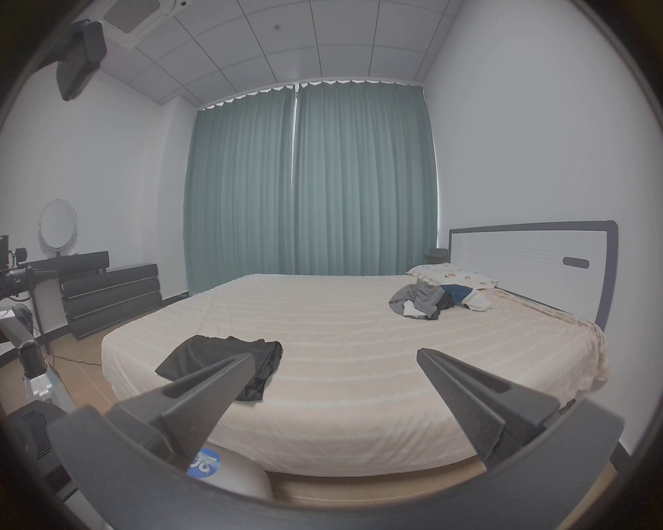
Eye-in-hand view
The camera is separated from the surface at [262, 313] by 0.76 meters.
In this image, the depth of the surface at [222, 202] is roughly 1.99 meters.
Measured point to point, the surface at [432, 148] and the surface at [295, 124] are 1.68 meters apart.
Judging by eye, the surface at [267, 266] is 2.05 meters from the camera.
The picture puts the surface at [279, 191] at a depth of 1.92 meters.
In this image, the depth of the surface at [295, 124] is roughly 1.80 meters.
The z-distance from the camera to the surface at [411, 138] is 1.74 meters.
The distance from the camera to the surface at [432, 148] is 1.73 meters.
